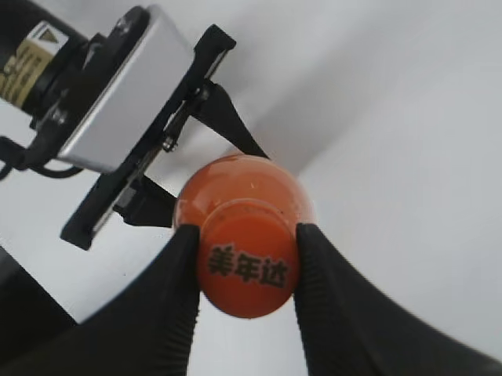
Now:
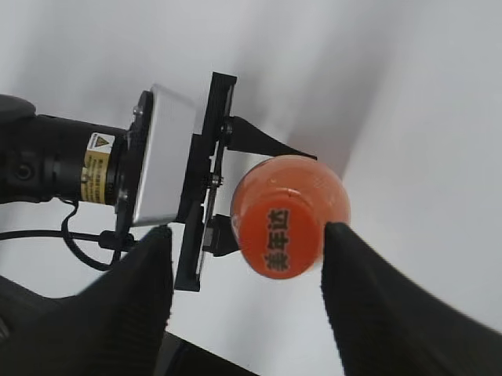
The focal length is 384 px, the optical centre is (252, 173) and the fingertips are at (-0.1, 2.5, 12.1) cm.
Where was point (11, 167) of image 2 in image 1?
out of view
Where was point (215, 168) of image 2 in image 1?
[169, 127]
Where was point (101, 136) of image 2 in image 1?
[51, 30]
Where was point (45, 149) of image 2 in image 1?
out of view
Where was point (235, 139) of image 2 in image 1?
[205, 108]
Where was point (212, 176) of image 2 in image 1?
[166, 138]
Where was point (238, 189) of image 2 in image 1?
[198, 174]
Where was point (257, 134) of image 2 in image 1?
[232, 114]
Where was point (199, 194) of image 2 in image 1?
[141, 151]
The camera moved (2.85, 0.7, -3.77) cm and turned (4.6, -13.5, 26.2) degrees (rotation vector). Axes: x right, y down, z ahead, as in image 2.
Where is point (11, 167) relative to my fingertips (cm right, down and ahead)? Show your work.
In image 1: out of view, so can't triangulate
Estimated depth ≈ 24.2 cm
Right of the camera ≈ -15.0 cm
Down from the camera ≈ -0.4 cm
Offset = (right, down, depth) − fingertips = (-15.0, -0.4, 24.2) − (-0.1, 2.5, 12.1) = (-14.9, -2.9, 12.1) cm
Would closing now pinch that exact spot? no
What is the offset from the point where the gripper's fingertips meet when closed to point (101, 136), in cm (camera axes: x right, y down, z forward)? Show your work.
In image 1: (51, 30)
Lens distortion: small
With the camera's turn undone = (51, 30) rotated by (-4.6, 13.5, -26.2) degrees = (125, 147)
Parallax in x = 125 − 101 = 24 px
Pixels from centre = 125 − 252 = -127 px
Depth = (focal length × move right − pixels from centre × move ahead) / parallax = (384 × 2.85 − (-127) × (-3.77)) / 24 = (1094.4 − 478.79) / 24 = 615.61 / 24 = 25.7 cm
Right of the camera = (x − centre x) × depth / focal length = (101 − 252) × 25.7 / 384 = -10.1 cm
Down from the camera = (y − centre y) × depth / focal length = (136 − 173) × 25.7 / 384 = -2.5 cm
Offset = (right, down, depth) − fingertips = (-10.1, -2.5, 25.7) − (-0.1, 2.5, 12.1) = (-10.0, -5.0, 13.6) cm
Would closing now pinch that exact spot? no
